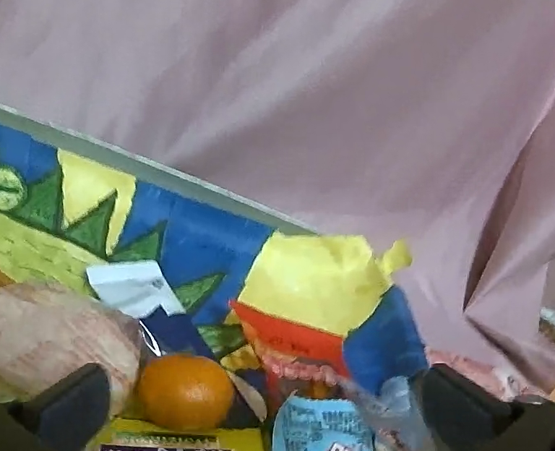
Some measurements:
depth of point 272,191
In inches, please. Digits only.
18
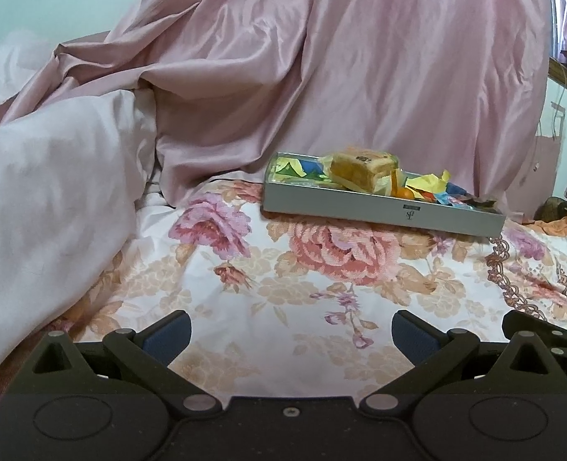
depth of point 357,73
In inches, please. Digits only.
25
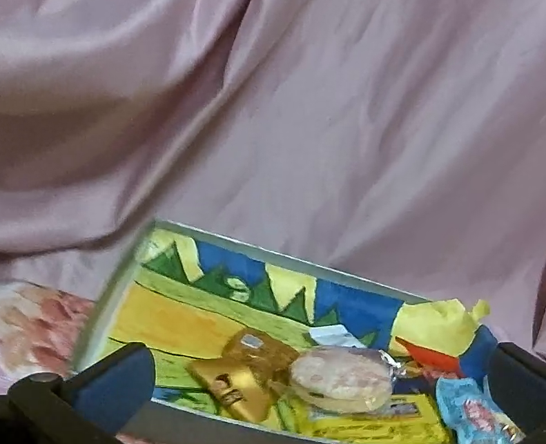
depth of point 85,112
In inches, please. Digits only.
14
